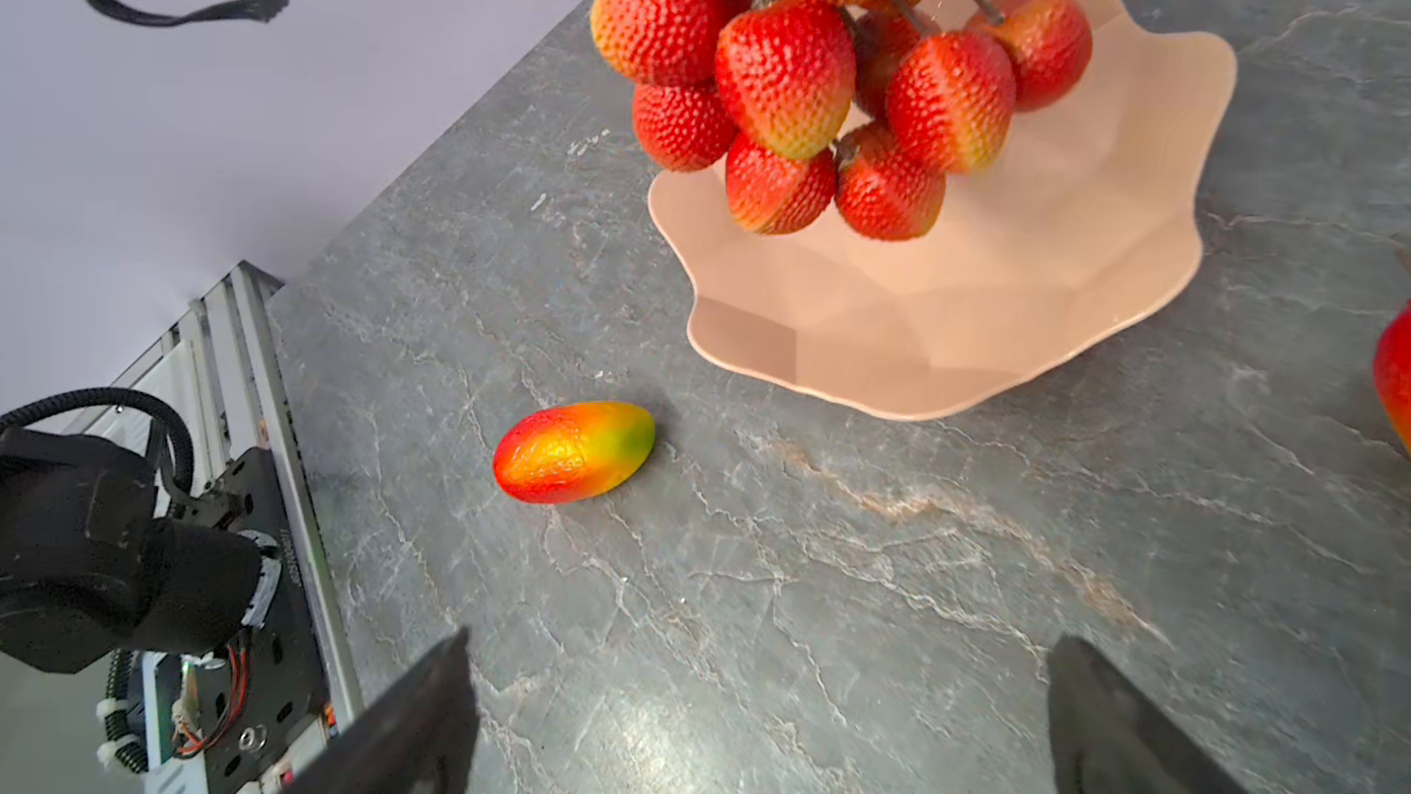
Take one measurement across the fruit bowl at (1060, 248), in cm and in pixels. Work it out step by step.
Physical span ≈ 23.4 cm
Opposite edges: (711, 361), (1231, 49)
Span in the image = √((1231 − 711)² + (361 − 49)²) = 606 px
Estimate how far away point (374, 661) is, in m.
0.36
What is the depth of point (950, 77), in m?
0.17
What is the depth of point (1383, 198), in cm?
27.7
